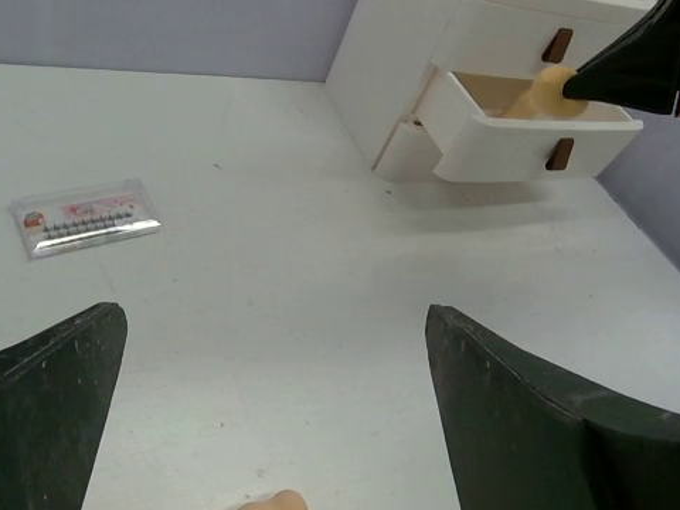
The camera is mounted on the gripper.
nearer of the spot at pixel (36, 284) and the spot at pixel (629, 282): the spot at pixel (36, 284)
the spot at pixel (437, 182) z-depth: 72.0 cm
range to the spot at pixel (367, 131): 68.8 cm
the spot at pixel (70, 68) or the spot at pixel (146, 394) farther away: the spot at pixel (70, 68)
